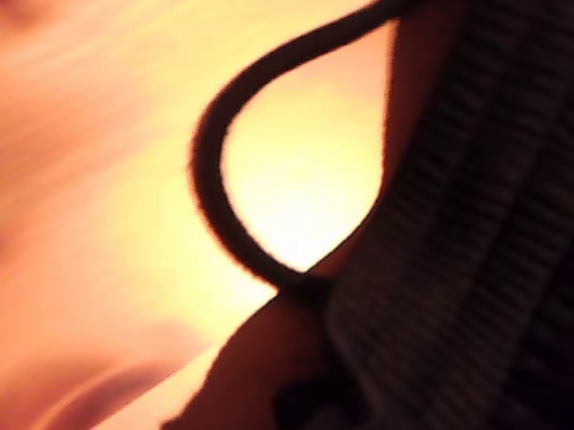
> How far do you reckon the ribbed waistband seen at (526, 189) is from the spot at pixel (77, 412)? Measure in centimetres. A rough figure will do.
13 cm
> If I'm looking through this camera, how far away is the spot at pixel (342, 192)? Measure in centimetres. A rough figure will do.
18 cm
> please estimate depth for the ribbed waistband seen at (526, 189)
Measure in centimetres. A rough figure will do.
19 cm
